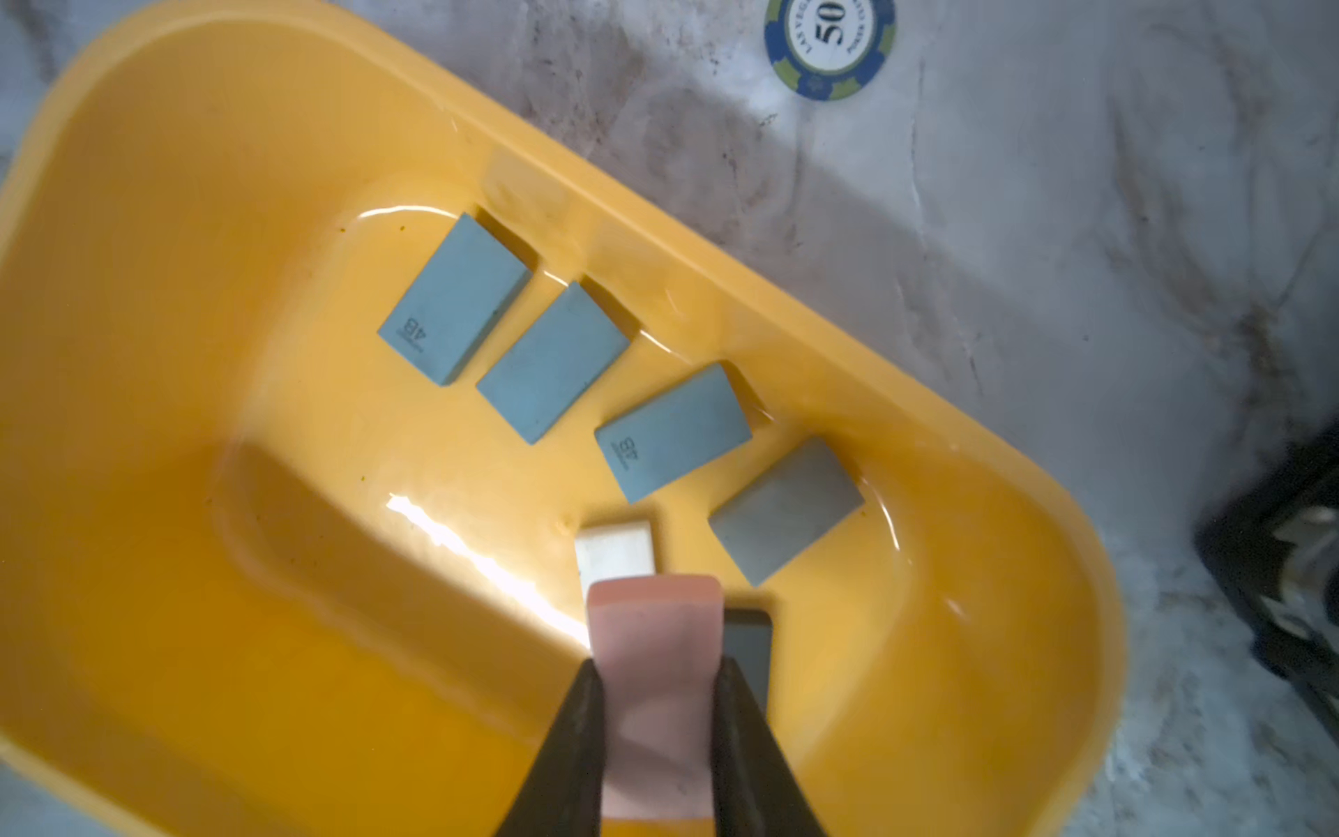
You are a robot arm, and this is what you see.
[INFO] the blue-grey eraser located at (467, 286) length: 4.3 centimetres.
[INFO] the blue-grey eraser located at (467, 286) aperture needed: 2.6 centimetres.
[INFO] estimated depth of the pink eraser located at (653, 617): 8.3 centimetres.
